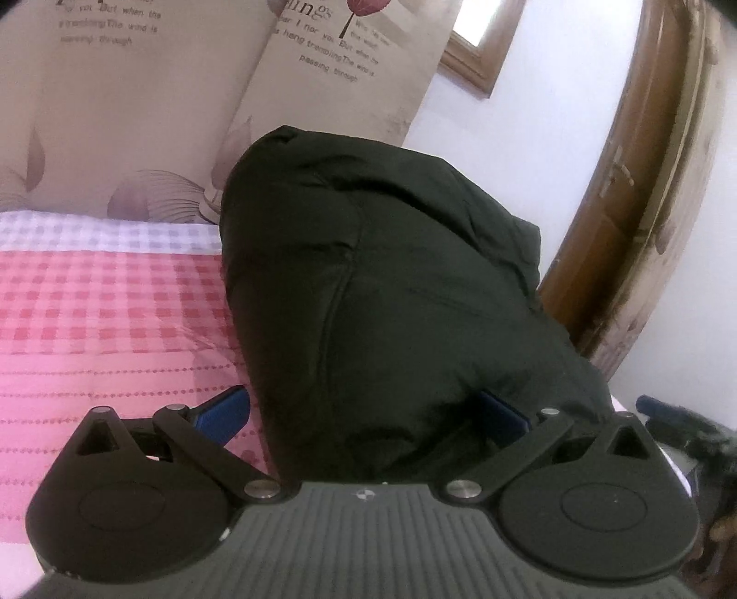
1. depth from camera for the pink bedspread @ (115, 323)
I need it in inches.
Its depth is about 8.4 in.
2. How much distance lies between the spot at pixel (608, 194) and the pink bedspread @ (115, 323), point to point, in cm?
About 116.6 cm, straight-line.
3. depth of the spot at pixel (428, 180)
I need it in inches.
The depth is 9.6 in.
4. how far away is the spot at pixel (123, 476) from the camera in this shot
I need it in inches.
Approximately 2.1 in.
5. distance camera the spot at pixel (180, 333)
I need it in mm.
Roughly 239 mm.
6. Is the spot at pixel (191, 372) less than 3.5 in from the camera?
no
